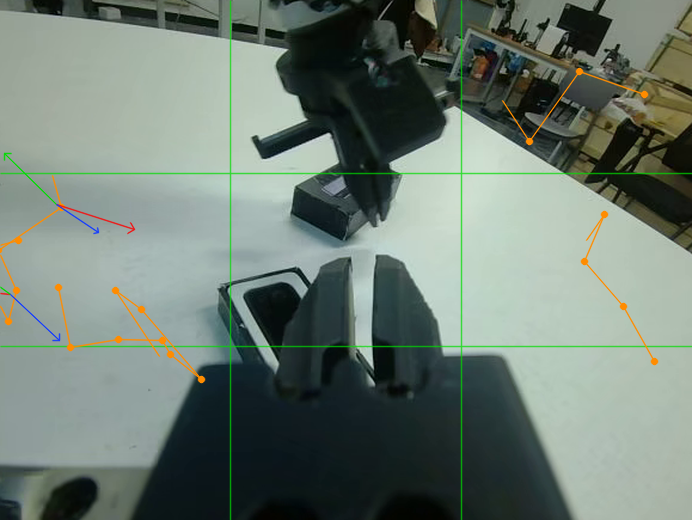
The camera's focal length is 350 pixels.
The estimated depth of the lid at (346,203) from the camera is 285 millimetres.
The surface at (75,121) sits 340 millimetres from the camera.
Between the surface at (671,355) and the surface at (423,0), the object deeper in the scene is the surface at (423,0).
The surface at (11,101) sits 342 millimetres from the camera.
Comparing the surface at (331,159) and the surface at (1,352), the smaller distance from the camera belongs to the surface at (1,352).
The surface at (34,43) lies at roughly 473 millimetres from the camera.
